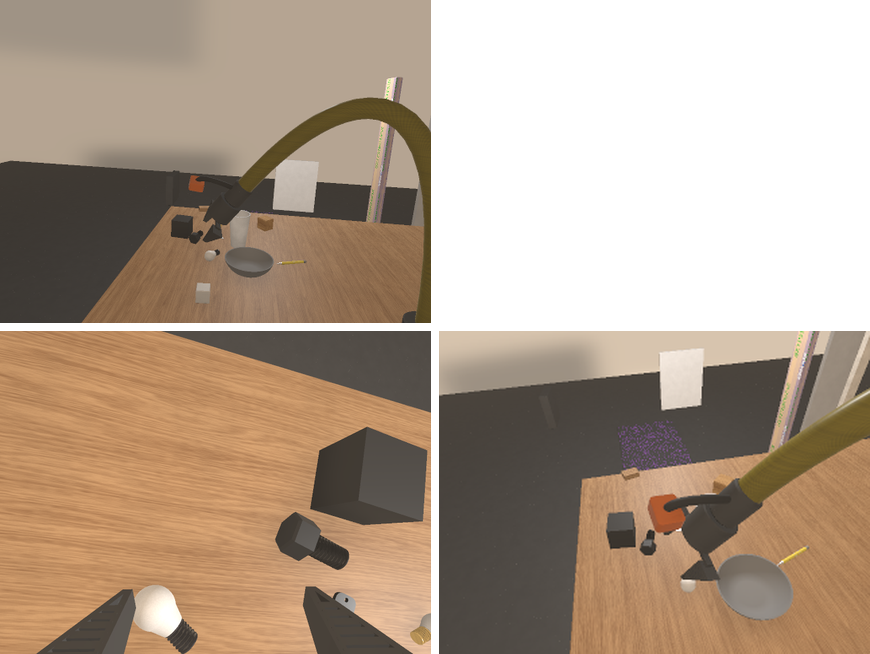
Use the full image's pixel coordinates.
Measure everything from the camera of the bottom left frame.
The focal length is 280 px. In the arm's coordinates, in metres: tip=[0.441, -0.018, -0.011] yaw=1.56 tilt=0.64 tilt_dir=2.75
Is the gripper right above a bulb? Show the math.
Bulb: at (163, 616)
Going straight down, the gripper lands at: (191, 576)
Error right in the picture: about -0.024 m
Error up in the picture: about -0.020 m
Picture right, in the arm's axes = (cos(yaw), sin(yaw)) = (cos(1.56), sin(1.56)) = (0.011, 1.000)
Picture up, in the arm's axes = (-sin(yaw), cos(yaw)) = (-1.000, 0.011)
Move = error right * picture right + error up * picture up = -0.024 * (0.011, 1.000) + (-0.020) * (-1.000, 0.011) = (0.020, -0.024) m
New position = tip + move = (0.441, -0.018) + (0.020, -0.024) = (0.461, -0.042) m
Length of the move = sqrt(0.020^2 + (-0.024)^2) = 0.031 m
Lined up (within 0.02 m)? 0.031 >= 0.02, so no
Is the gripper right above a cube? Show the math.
Cube: at (371, 479)
Going straight down, the gripper lands at: (191, 576)
Error right in the picture: about 0.122 m
Error up in the picture: about 0.070 m
Picture right, in the arm's axes = (cos(yaw), sin(yaw)) = (cos(1.56), sin(1.56)) = (0.011, 1.000)
Picture up, in the arm's axes = (-sin(yaw), cos(yaw)) = (-1.000, 0.011)
Move = error right * picture right + error up * picture up = 0.122 * (0.011, 1.000) + 0.070 * (-1.000, 0.011) = (-0.069, 0.123) m
New position = tip + move = (0.441, -0.018) + (-0.069, 0.123) = (0.372, 0.105) m
Length of the move = sqrt((-0.069)^2 + 0.123^2) = 0.141 m
Lined up (within 0.02 m)? 0.141 >= 0.02, so no
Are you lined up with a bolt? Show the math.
Bolt: at (306, 539)
Going straight down, the gripper lands at: (191, 576)
Error right in the picture: about 0.083 m
Error up in the picture: about 0.027 m
Picture right, in the arm's axes = (cos(yaw), sin(yaw)) = (cos(1.56), sin(1.56)) = (0.011, 1.000)
Picture up, in the arm's axes = (-sin(yaw), cos(yaw)) = (-1.000, 0.011)
Move = error right * picture right + error up * picture up = 0.083 * (0.011, 1.000) + 0.027 * (-1.000, 0.011) = (-0.026, 0.083) m
New position = tip + move = (0.441, -0.018) + (-0.026, 0.083) = (0.415, 0.065) m
Length of the move = sqrt((-0.026)^2 + 0.083^2) = 0.087 m
Lined up (within 0.02 m)? 0.087 >= 0.02, so no
